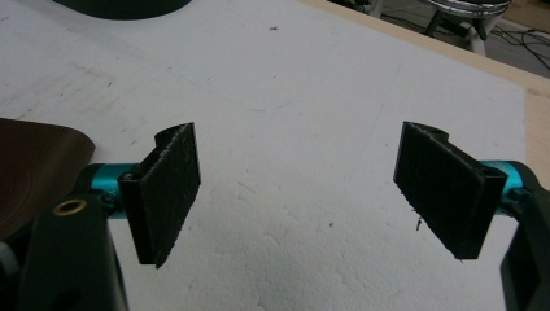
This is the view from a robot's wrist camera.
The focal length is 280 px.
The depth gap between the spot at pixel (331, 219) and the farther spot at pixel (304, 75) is 9 cm.
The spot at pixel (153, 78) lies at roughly 24 cm from the camera.
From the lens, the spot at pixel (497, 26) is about 170 cm away.
